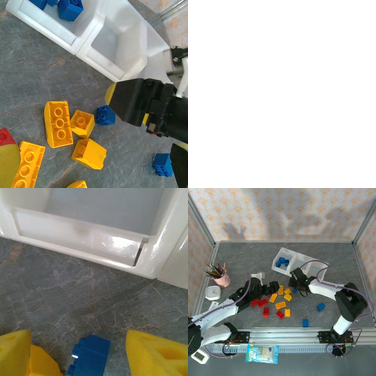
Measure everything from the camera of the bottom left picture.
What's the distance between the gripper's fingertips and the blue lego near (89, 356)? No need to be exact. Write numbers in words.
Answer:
twenty-four millimetres
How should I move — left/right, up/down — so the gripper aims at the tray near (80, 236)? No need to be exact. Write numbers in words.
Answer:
one millimetre to the right / fifty-three millimetres up
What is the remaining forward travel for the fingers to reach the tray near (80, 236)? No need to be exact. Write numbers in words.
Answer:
thirty-five millimetres
